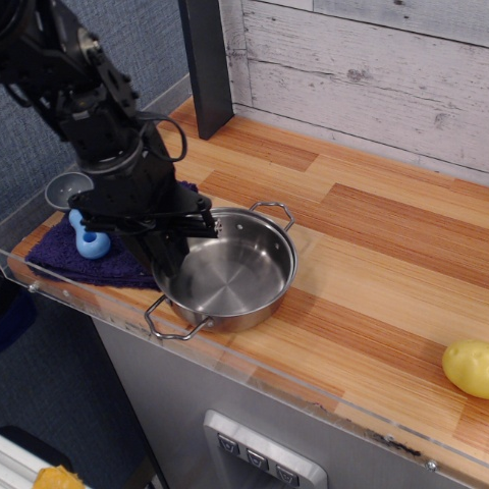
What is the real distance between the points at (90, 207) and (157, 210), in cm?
5.0
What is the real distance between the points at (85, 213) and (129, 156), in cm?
8.4
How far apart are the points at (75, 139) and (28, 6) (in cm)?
11.4
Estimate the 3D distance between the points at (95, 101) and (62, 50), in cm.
6.3
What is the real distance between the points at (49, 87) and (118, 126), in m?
0.047
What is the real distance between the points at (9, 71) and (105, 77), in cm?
5.0
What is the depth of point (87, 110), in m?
0.342
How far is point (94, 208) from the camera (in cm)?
40.9
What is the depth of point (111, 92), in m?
0.335
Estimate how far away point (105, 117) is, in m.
0.344
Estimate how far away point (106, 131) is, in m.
0.351
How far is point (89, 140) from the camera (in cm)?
35.3
